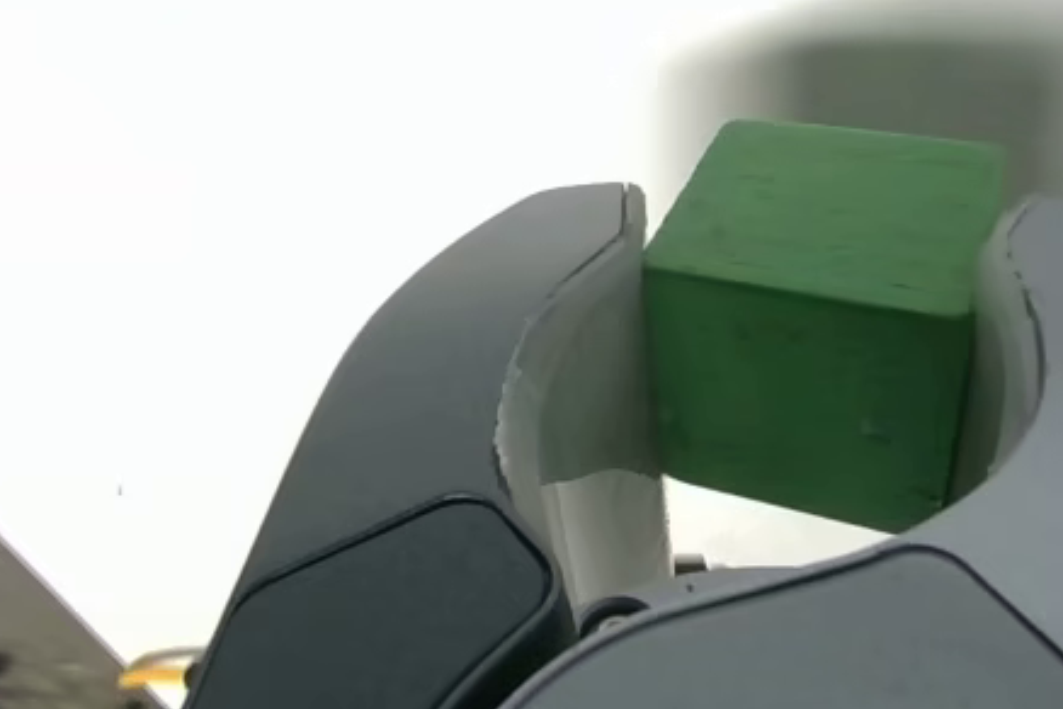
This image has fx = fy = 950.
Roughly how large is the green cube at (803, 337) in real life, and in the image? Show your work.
Real size ≈ 5.0 cm
Edge pixels: (773, 501), (843, 129)
Size in pixels = √((843 - 773)² + (501 - 129)²) = 379 px
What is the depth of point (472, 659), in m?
0.06
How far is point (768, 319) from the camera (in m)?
0.11
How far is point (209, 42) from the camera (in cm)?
22.0
